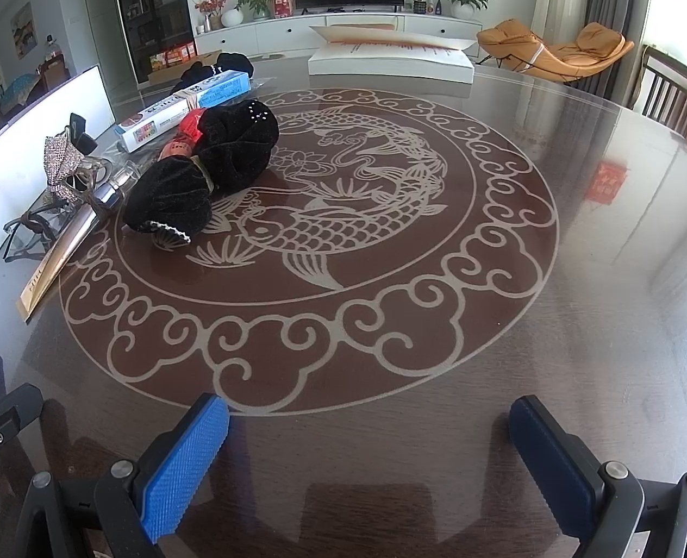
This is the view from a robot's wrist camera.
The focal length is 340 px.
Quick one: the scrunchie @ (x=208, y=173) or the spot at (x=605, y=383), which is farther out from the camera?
The scrunchie @ (x=208, y=173)

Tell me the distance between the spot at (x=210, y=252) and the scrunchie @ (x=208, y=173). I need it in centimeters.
5.0 centimeters

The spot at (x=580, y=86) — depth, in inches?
62.5 inches

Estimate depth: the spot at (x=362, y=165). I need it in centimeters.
21.0 centimeters

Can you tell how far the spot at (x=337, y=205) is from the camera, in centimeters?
18.4 centimeters

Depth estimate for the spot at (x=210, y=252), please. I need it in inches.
6.6 inches

